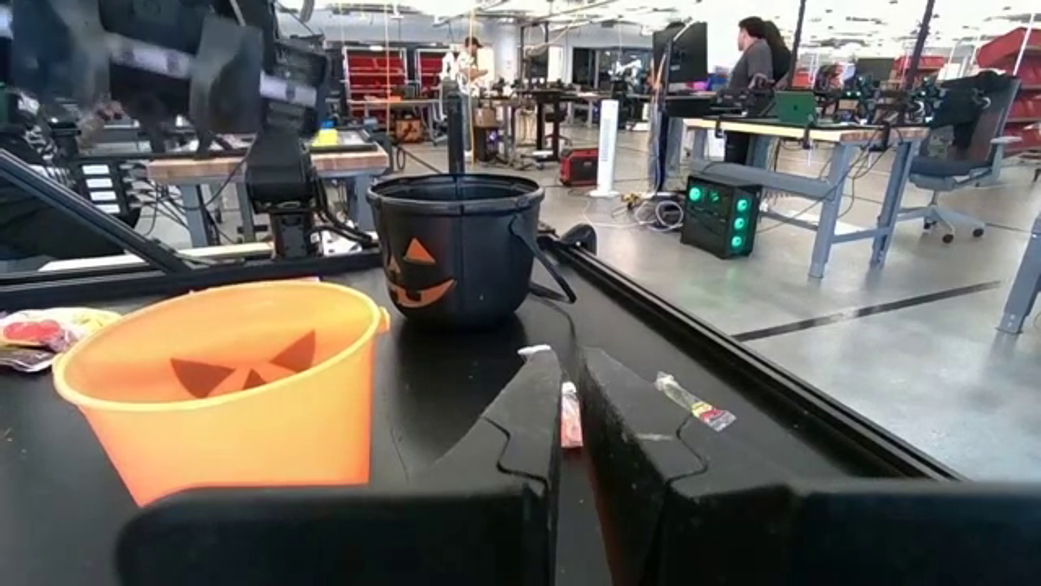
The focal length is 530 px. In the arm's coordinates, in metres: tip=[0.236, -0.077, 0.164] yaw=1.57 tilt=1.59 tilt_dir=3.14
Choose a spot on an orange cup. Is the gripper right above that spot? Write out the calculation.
Orange cup: at (200, 415)
Spot straight below the gripper: below the image
Offset right in the image ≈ -0.135 m
Offset up in the image ≈ 0.083 m
Image right, in the arm's axes = (cos(yaw), sin(yaw)) = (cos(1.57), sin(1.57)) = (0.001, 1.000)
Image up, in the arm's axes = (-sin(yaw), cos(yaw)) = (-1.000, 0.001)
Move = offset right × image right + offset up × image up = -0.135 × (0.001, 1.000) + 0.083 × (-1.000, 0.001) = (-0.083, -0.135) m
Goal = tip + move = (0.236, -0.077) + (-0.083, -0.135) = (0.153, -0.212) m
Distance to move = √((-0.083)² + (-0.135)²) = 0.158 m
Lined up (within 0.02 m)? 0.158 ≥ 0.02, so no
